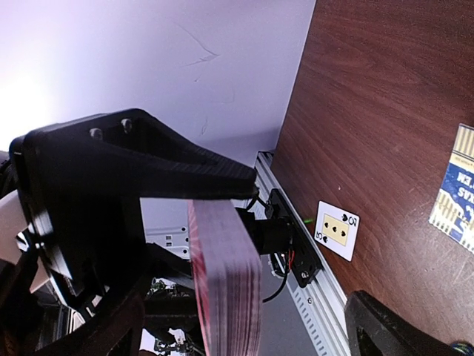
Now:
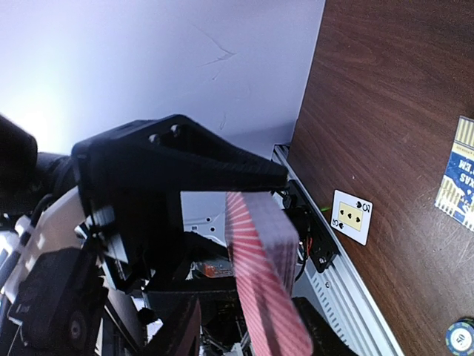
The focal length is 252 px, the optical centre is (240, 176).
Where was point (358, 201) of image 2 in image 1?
[344, 214]
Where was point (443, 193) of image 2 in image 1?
[438, 209]
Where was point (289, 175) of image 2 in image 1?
[272, 183]
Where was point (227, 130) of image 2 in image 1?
[209, 135]
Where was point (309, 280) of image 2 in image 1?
[290, 294]
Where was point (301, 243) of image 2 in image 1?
[282, 255]
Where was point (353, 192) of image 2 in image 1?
[339, 204]
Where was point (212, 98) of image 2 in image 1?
[193, 101]
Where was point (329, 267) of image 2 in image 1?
[312, 282]
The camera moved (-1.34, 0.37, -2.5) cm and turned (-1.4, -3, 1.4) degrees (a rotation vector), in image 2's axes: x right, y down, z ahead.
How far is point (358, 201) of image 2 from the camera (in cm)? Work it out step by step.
Same point in image 1: (344, 214)
Lens distortion: too large to triangulate
Estimated depth ≈ 33.5 cm
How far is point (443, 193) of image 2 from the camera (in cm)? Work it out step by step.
Same point in image 1: (438, 209)
Lens distortion: too large to triangulate
Estimated depth ≈ 18.5 cm
